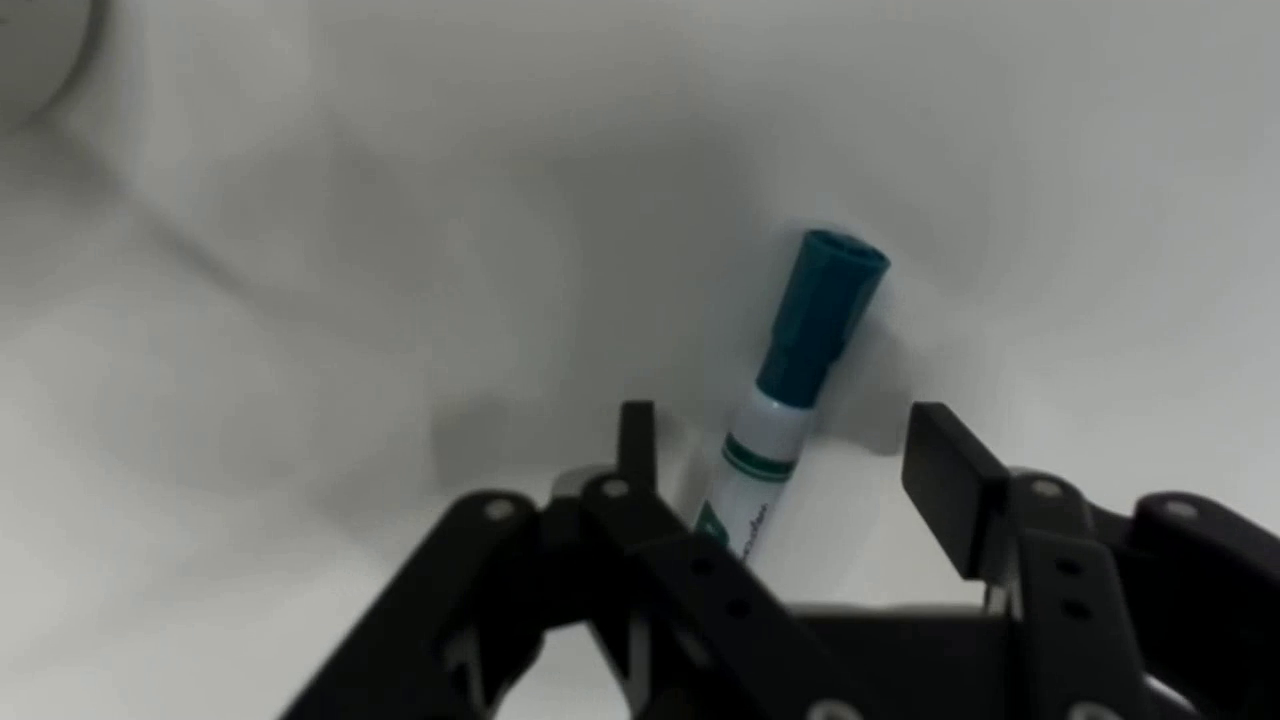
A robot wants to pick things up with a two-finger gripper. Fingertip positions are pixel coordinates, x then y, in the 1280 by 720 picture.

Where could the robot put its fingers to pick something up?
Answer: [[701, 370], [857, 409]]

